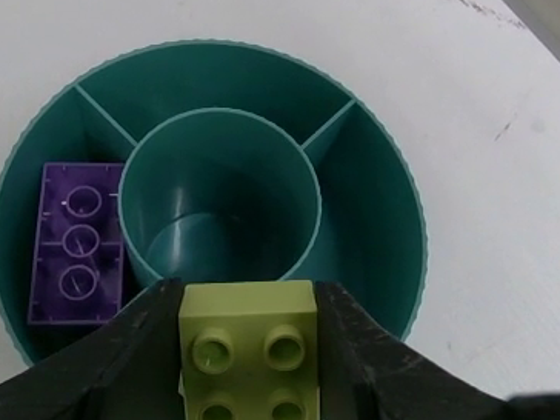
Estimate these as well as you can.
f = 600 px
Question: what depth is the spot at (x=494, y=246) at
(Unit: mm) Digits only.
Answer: 324

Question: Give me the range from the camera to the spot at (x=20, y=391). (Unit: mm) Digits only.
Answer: 80

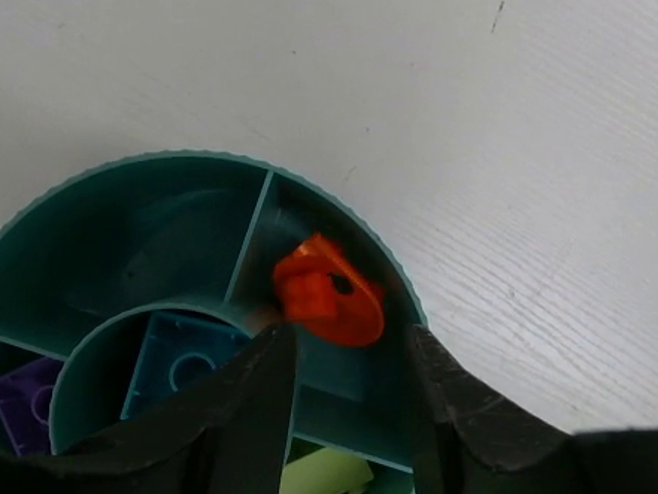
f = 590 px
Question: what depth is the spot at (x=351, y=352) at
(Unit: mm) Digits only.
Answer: 239

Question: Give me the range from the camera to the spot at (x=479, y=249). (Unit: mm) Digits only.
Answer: 272

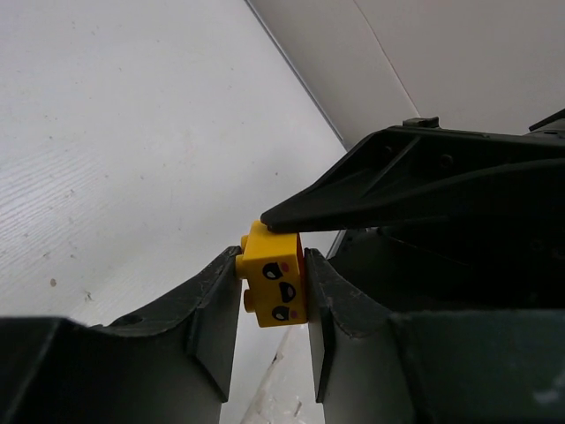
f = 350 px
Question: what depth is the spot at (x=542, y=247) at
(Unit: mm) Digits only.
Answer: 133

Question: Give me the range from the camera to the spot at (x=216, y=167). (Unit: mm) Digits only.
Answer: 425

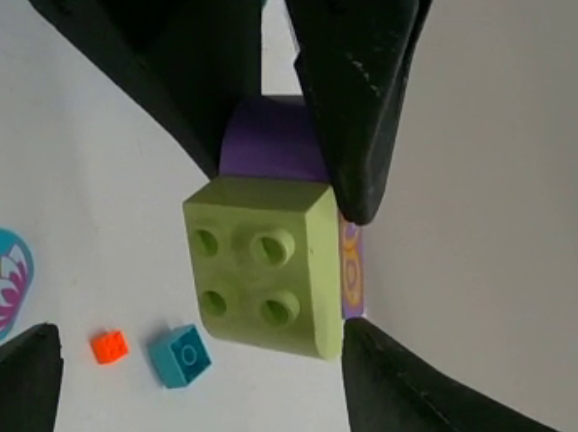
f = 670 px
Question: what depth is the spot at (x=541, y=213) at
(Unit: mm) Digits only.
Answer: 630

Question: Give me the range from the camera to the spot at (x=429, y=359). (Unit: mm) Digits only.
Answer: 699

